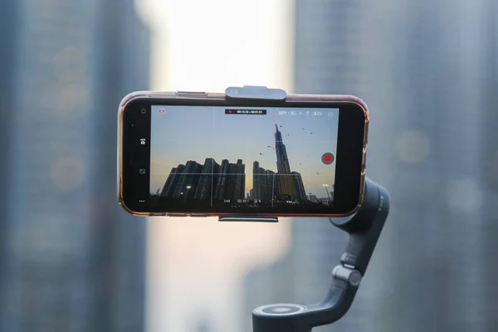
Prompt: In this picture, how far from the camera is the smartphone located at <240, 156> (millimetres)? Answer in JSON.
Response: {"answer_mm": 419}

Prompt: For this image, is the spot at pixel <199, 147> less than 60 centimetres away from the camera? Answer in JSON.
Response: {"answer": true}

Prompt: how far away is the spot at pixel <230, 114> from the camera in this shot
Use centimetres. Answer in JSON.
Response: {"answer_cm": 41}

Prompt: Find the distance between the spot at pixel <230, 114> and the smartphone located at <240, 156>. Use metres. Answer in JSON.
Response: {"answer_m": 0.03}

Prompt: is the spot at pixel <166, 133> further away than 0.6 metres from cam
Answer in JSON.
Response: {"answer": false}

